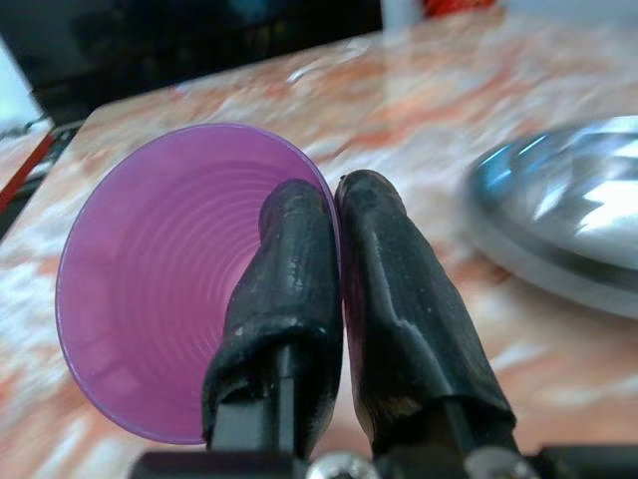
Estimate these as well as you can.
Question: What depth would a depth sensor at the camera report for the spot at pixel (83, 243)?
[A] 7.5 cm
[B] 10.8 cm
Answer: B

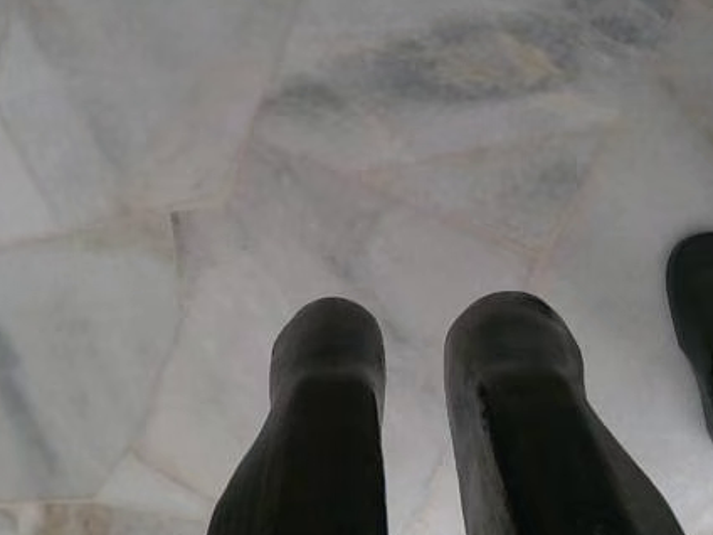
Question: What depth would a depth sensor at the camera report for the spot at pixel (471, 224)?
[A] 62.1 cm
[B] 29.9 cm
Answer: A

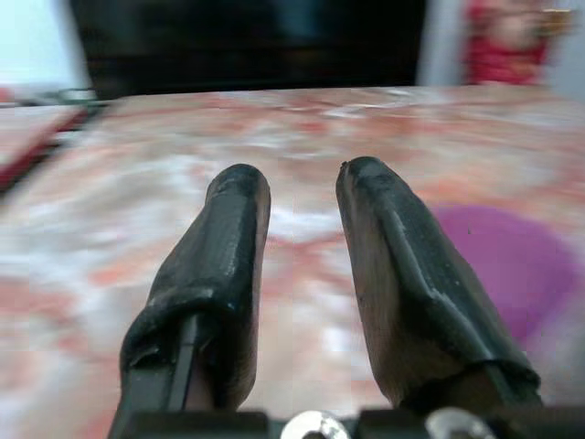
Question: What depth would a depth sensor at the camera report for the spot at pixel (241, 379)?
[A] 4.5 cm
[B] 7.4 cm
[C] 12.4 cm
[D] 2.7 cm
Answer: B

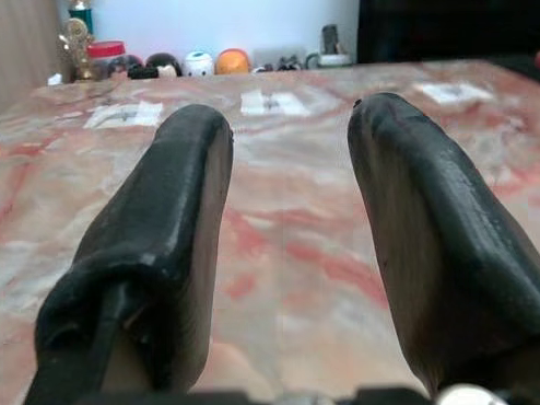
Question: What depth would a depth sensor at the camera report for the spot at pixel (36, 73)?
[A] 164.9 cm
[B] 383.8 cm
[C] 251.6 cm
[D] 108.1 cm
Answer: D

